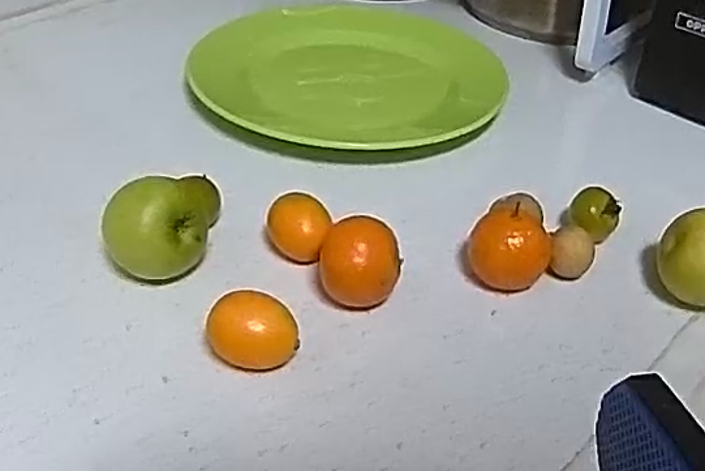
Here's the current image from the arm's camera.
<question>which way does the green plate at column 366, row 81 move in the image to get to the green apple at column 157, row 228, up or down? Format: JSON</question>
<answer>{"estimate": "down"}</answer>
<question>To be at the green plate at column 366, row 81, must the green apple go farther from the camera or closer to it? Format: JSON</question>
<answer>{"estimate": "farther"}</answer>
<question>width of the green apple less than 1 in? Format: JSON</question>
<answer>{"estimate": false}</answer>
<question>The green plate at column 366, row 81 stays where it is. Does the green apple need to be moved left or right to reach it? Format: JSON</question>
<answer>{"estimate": "right"}</answer>
